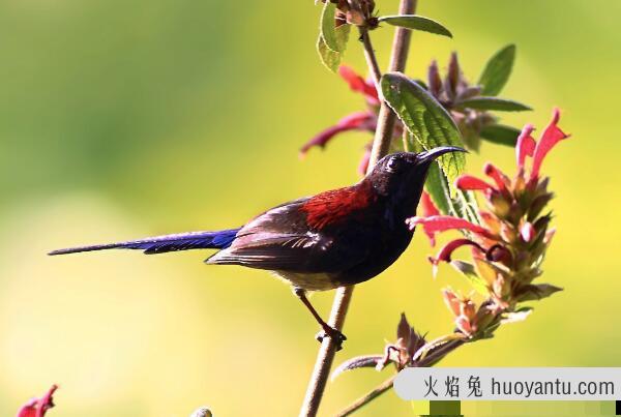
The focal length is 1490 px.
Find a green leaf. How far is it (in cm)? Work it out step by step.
Position in the image: (424, 119)
Endpoints: (388, 73), (463, 170)
Apparent size = √((463 - 388)² + (170 - 73)²) = 123 px
Real size ≈ 4.2 cm
Distance = focal length × real size / apparent size = 1490 × 4.2 / 123 = 50.9 cm
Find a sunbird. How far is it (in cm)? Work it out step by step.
Position in the image: (319, 233)
Endpoints: (52, 251), (462, 149)
Apparent size = √((462 - 52)² + (251 - 149)²) = 422 px
Real size ≈ 14.2 cm
Distance = focal length × real size / apparent size = 1490 × 14.2 / 422 = 50.1 cm
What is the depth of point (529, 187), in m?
0.518
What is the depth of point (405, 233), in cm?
49.9
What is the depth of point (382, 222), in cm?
50.1
